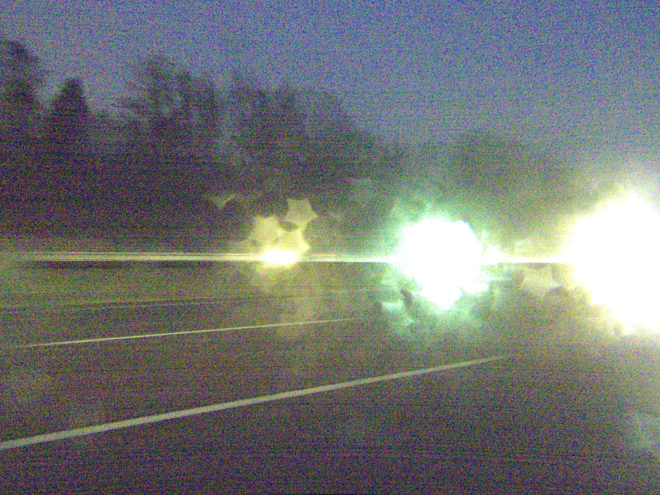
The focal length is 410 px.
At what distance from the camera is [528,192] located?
5276 cm

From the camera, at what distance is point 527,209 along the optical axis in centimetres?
5289

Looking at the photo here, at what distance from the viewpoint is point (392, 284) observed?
1616 cm

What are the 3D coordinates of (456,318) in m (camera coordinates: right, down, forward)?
(2.80, 1.51, 9.01)

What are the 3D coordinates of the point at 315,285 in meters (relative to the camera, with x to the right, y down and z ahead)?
(-0.51, 1.29, 14.46)

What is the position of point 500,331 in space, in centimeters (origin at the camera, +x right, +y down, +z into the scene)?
(317, 149, 752)

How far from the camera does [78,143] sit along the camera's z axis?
42.8m

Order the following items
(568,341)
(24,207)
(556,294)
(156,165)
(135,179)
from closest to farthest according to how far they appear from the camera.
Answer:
(568,341) < (556,294) < (24,207) < (135,179) < (156,165)

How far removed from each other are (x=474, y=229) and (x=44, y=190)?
5211 cm

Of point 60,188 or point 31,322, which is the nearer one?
point 31,322

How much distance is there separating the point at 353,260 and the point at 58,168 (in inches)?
1316

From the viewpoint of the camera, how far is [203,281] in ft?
41.2

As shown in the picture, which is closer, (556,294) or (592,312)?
(592,312)

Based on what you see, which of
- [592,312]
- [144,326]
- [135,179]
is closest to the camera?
[144,326]

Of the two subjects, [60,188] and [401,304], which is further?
[60,188]

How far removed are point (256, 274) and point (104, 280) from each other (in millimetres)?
4400

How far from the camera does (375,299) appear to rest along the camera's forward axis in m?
11.8

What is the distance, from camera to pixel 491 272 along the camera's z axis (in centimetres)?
1940

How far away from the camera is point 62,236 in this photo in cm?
3064

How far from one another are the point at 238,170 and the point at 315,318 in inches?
1833

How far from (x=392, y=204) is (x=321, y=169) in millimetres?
14196

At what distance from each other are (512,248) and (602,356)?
62.5m

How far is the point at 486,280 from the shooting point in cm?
1912
